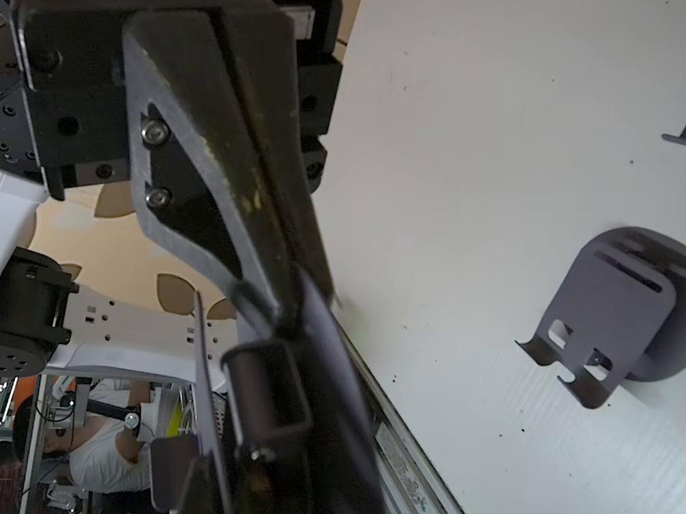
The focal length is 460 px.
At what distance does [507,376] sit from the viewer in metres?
0.411

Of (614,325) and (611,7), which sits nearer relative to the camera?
(614,325)

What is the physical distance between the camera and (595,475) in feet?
1.145

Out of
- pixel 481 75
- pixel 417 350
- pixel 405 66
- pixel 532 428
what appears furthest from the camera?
pixel 405 66

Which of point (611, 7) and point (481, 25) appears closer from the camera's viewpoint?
point (611, 7)

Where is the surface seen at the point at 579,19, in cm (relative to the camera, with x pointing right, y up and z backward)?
(16.8, 16.7, -38.7)

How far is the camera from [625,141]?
351 mm

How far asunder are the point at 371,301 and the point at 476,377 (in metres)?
0.171

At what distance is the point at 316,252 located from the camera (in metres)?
0.100

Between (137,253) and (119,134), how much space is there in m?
0.699

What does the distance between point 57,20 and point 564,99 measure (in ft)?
1.223

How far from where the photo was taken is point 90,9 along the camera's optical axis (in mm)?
109

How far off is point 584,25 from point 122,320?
0.457 meters

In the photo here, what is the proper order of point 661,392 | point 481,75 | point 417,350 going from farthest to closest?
point 417,350 → point 481,75 → point 661,392

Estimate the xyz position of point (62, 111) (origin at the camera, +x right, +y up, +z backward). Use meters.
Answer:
(-0.088, 0.043, -0.127)

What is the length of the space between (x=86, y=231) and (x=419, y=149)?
1.818 feet

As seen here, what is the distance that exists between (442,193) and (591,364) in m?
0.204

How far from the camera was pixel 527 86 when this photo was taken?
42.2 cm

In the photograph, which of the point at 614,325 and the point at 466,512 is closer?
the point at 614,325

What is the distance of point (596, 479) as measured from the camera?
0.349 metres

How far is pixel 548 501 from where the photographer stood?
373mm

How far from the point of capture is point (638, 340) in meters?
0.316

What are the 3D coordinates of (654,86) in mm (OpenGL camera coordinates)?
(186, 102, -339)
